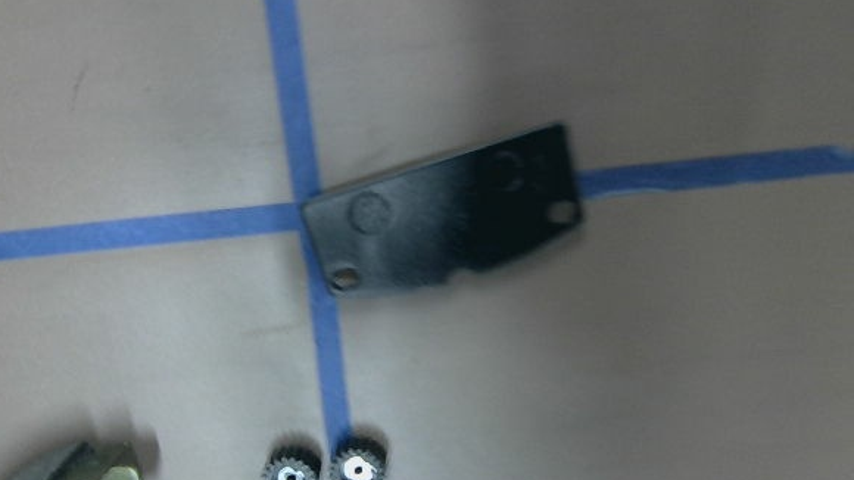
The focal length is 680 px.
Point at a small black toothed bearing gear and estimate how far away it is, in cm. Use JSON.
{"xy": [292, 468], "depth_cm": 25.8}
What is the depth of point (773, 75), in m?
0.218
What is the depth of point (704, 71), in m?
0.218
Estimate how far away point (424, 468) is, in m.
0.265
